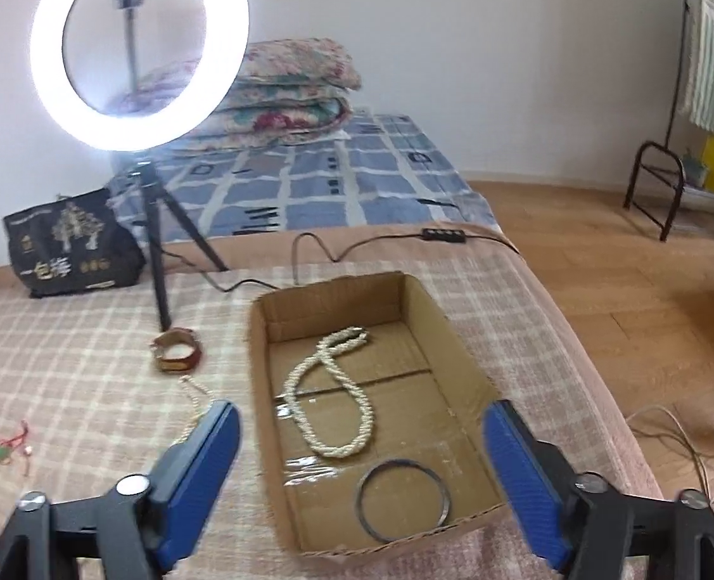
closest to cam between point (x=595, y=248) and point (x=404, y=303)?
When point (x=595, y=248) and point (x=404, y=303) are compared by distance to the camera, the closer is point (x=404, y=303).

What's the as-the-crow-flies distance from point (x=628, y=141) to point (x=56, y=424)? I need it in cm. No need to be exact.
Straight-line distance, point (x=628, y=141) to point (x=56, y=424): 234 cm.

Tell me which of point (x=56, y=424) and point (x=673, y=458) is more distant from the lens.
Between point (x=56, y=424) and point (x=673, y=458), the one lying at greater depth is point (x=673, y=458).

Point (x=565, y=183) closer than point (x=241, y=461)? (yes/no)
No

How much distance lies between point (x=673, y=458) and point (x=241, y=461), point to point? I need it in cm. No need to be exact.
The direct distance between point (x=673, y=458) and point (x=241, y=461) works out to 83 cm.

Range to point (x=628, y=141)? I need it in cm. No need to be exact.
As far as I can tell, point (x=628, y=141) is 157 cm from the camera.

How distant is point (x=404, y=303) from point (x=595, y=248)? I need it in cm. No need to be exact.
A straight line from point (x=595, y=248) to point (x=404, y=303) would be 118 cm long.

